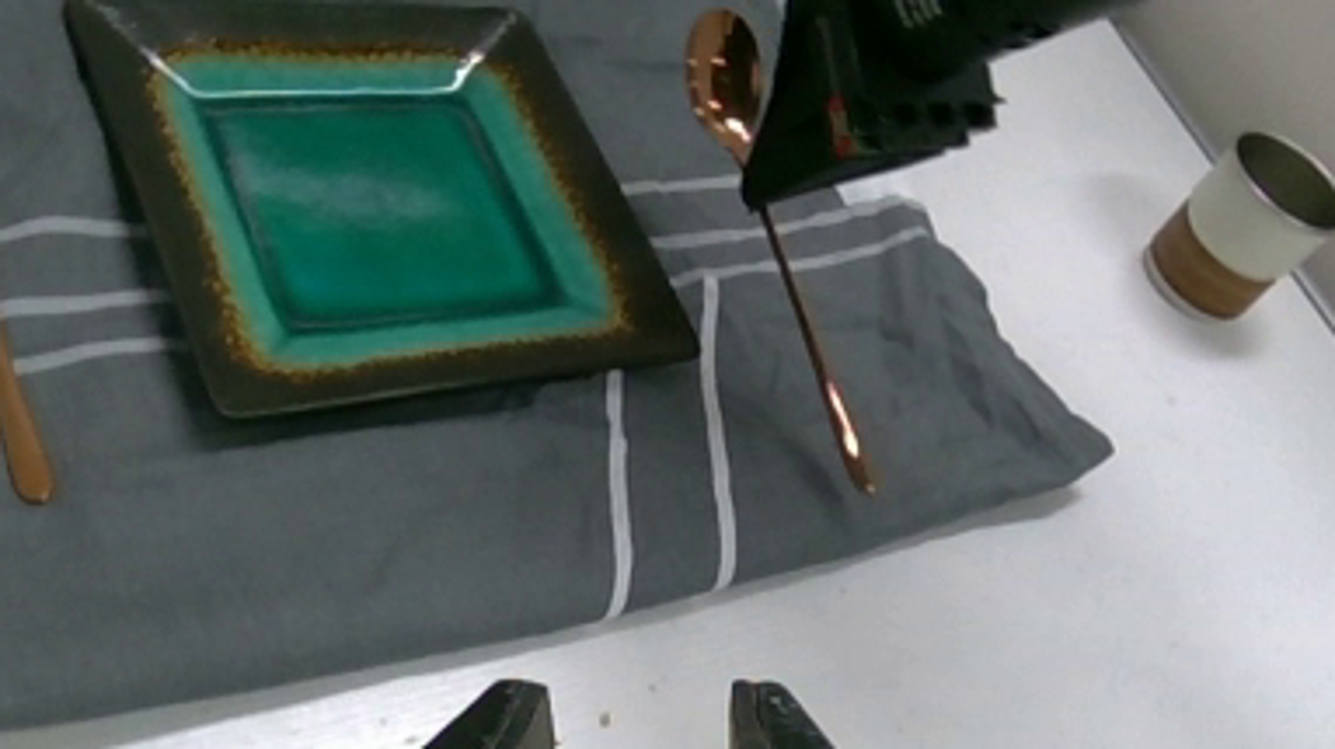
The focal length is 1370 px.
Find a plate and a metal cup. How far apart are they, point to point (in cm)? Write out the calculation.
Plate: pixel (385, 207), depth ≈ 55.4 cm
Metal cup: pixel (1260, 214), depth ≈ 71.7 cm
Gap across the image ≈ 42.8 cm
Depth gap = 71.7 − 55.4 = 16.3 cm
Straight-line distance = √(gap across the image² + depth gap²) = √(42.8² + 16.3²) = 45.8 cm
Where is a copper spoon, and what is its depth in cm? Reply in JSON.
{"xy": [719, 57], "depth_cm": 56.3}
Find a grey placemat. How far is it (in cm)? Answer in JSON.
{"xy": [214, 555], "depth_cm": 44.3}
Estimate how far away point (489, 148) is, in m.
0.594
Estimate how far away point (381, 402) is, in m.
0.502
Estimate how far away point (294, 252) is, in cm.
52.3
